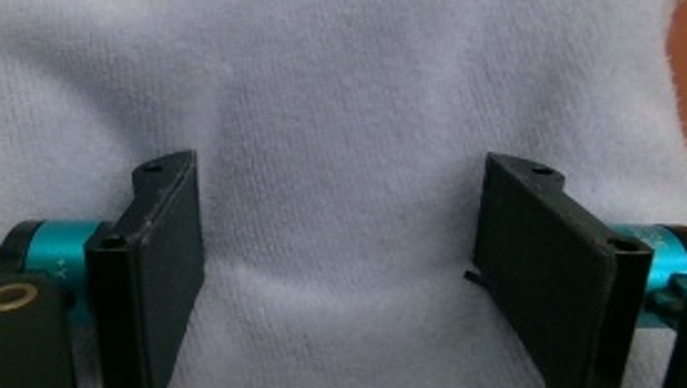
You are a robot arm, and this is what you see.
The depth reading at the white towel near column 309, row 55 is 106 millimeters.
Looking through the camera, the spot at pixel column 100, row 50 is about 92 millimeters away.
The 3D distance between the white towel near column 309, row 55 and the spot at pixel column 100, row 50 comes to 40 millimeters.
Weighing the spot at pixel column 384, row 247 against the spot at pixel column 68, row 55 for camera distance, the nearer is the spot at pixel column 68, row 55.
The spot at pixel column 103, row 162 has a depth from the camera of 99 millimeters.
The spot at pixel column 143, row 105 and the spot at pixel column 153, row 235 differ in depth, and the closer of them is the spot at pixel column 153, row 235.
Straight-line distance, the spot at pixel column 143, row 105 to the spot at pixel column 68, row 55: 16 millimeters.
